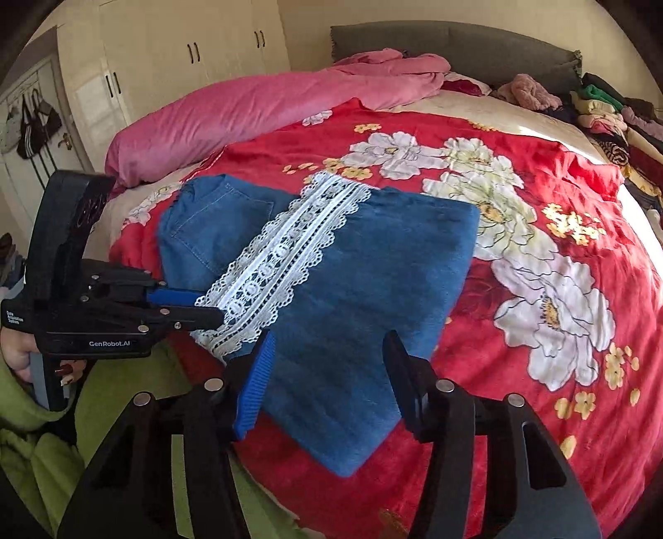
Which of point x=350, y=283 and point x=405, y=140 is the camera farther from?
Options: point x=350, y=283 | point x=405, y=140
point x=405, y=140
How far off is point x=297, y=285 from whoever took this picture?
Options: 0.191 meters | 0.365 meters
0.191 meters
Where along the depth axis is point x=395, y=160, counting from the camera?
Options: 0.336 meters | 0.654 meters | 1.272 meters
0.336 meters
Which is nearer in depth, point x=221, y=66 or point x=350, y=257?
Options: point x=350, y=257 | point x=221, y=66
point x=350, y=257
From the camera, how far is point x=309, y=104?
Options: 0.583 meters | 1.088 meters
0.583 meters
